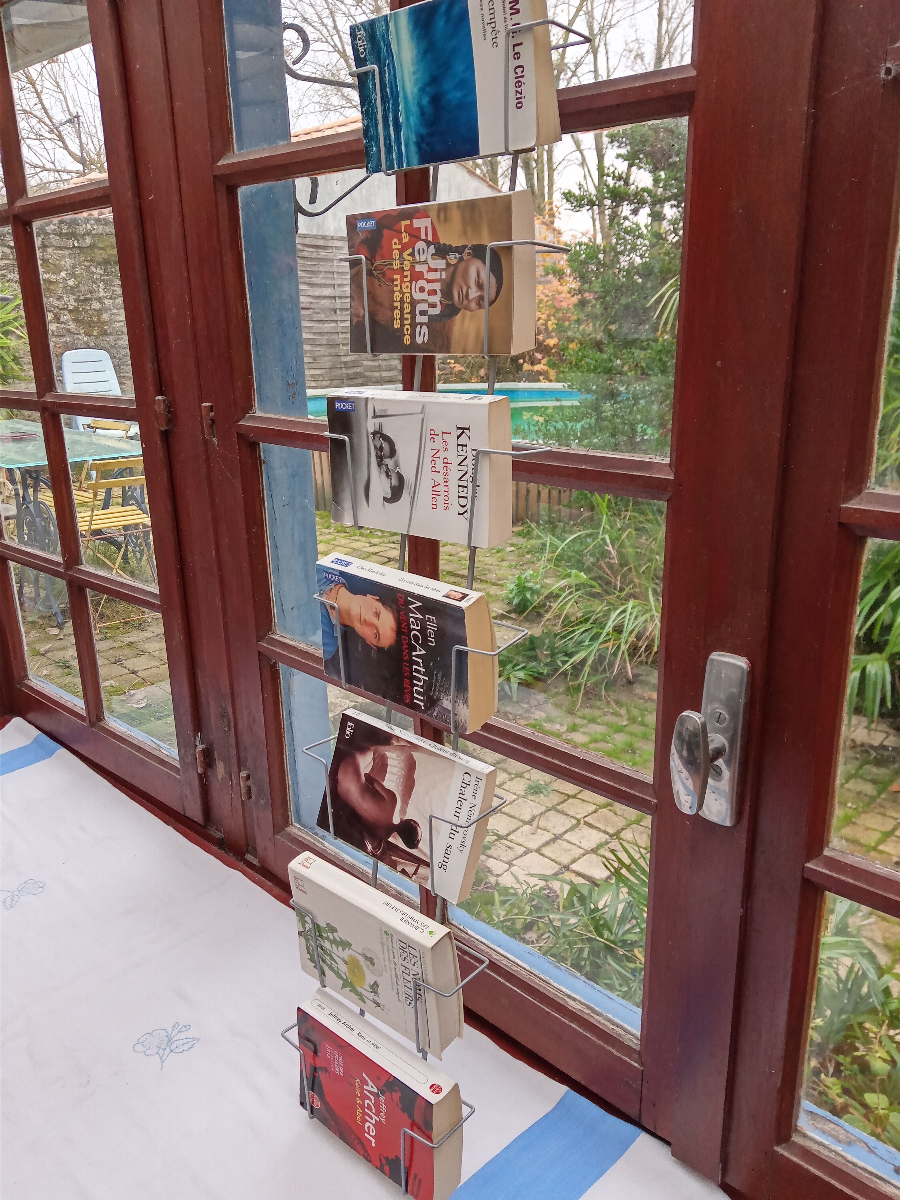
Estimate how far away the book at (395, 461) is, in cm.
79.0
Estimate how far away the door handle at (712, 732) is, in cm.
74.3
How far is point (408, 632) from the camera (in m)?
0.806
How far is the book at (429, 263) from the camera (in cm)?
75.7
